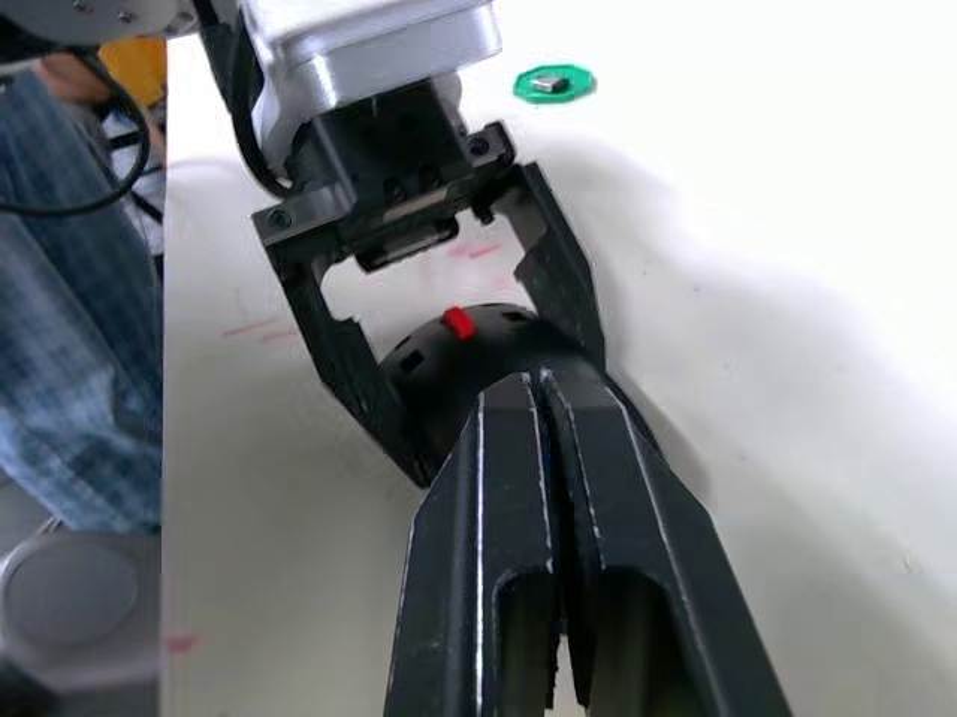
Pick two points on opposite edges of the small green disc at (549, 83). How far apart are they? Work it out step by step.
Real span ≈ 4.8 cm
Opposite edges: (513, 86), (593, 81)
Span in pixels = √((593 − 513)² + (86 − 81)²) = 80 px
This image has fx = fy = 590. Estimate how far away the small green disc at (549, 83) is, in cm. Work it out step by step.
Depth = focal length × real span ÷ span in pixels = 590 × 4.8 ÷ 80 = 35.4 cm
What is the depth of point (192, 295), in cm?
25.6
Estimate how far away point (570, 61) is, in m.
0.367
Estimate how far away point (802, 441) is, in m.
0.163
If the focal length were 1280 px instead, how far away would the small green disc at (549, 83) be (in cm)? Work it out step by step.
Depth = focal length × real span ÷ span in pixels = 1280 × 4.8 ÷ 80 = 76.8 cm
